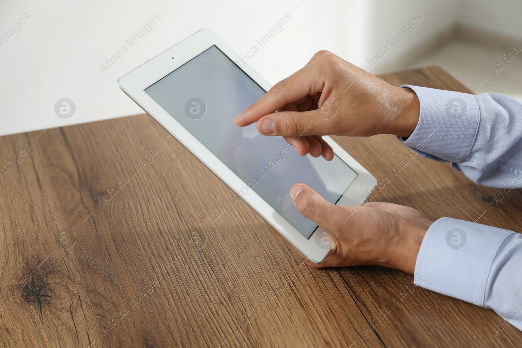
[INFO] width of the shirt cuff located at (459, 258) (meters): 0.076
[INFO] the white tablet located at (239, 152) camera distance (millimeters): 426
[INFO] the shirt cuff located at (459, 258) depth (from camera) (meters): 0.401
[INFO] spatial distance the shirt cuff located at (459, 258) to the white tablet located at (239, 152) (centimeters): 19.7
